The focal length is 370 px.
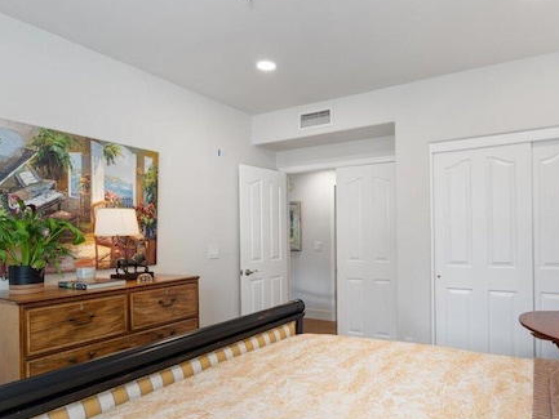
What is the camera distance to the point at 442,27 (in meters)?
2.42

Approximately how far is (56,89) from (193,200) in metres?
1.30

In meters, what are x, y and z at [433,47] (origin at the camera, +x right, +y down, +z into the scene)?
(1.12, -1.17, 2.68)

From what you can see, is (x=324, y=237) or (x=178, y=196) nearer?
(x=178, y=196)

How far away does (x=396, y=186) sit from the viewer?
132 inches

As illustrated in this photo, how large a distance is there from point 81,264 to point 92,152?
2.61 ft

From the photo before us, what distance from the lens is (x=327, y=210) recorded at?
5.48 metres

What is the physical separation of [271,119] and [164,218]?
164 centimetres

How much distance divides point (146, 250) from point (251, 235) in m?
1.20

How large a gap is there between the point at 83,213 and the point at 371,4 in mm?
2321

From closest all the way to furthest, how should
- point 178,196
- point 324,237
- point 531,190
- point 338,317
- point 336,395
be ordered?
point 336,395 → point 531,190 → point 178,196 → point 338,317 → point 324,237

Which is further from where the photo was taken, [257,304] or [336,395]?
[257,304]

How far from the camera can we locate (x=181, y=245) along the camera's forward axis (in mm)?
3452

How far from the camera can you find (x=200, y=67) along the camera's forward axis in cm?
316

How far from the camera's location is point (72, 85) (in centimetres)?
284

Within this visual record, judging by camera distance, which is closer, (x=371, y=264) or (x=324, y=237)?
(x=371, y=264)

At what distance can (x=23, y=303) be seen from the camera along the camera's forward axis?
196 cm

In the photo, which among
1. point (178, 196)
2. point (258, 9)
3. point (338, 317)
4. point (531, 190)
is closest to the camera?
point (258, 9)

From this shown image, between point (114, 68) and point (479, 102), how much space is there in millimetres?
2882

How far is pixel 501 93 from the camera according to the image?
288 centimetres

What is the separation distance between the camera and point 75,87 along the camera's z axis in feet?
9.35

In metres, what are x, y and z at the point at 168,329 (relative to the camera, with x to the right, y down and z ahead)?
(-0.75, 0.84, 2.65)

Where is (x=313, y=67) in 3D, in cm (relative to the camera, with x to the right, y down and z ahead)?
(29, -113, 308)
